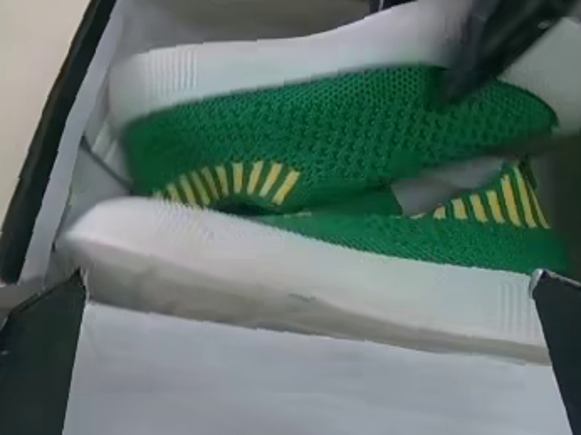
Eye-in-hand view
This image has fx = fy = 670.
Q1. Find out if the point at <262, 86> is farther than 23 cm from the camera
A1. no

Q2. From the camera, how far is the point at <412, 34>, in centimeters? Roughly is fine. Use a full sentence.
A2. Along the camera's viewing axis, the point at <412, 34> is 17 cm out.

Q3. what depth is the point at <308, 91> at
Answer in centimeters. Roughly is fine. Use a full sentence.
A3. The range from the camera to the point at <308, 91> is 17 cm.

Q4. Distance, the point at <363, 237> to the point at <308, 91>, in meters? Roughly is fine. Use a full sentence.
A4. A string stretched from the point at <363, 237> to the point at <308, 91> would measure 0.04 m.

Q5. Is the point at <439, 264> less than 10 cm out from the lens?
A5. no

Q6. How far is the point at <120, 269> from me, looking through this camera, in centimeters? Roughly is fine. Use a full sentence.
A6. The depth of the point at <120, 269> is 16 cm.

